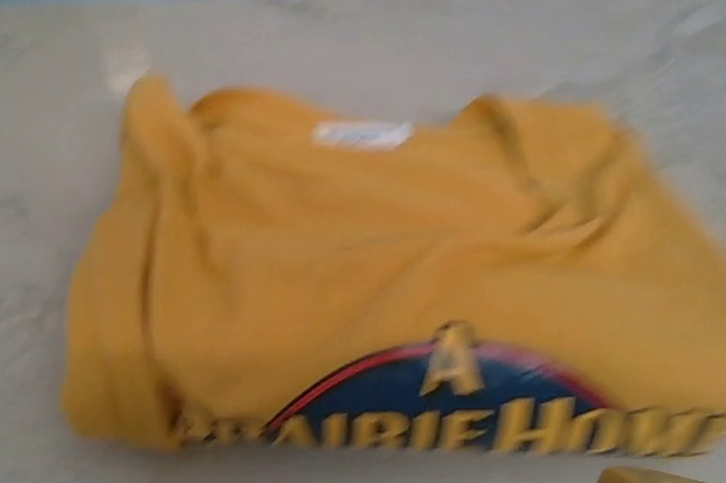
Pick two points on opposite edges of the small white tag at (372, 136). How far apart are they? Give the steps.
Physical span ≈ 4.7 cm
Edge pixels: (314, 136), (408, 136)
Span in pixels = 408 − 314 = 94 px
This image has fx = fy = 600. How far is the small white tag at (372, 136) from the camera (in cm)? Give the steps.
Depth = focal length × physical span / span in pixels = 600 × 4.7 / 94 = 30.0 cm
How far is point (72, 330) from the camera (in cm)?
21.6
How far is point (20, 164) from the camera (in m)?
0.33
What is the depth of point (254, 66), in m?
0.37
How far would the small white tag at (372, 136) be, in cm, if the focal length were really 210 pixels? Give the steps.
Depth = focal length × physical span / span in pixels = 210 × 4.7 / 94 = 10.5 cm
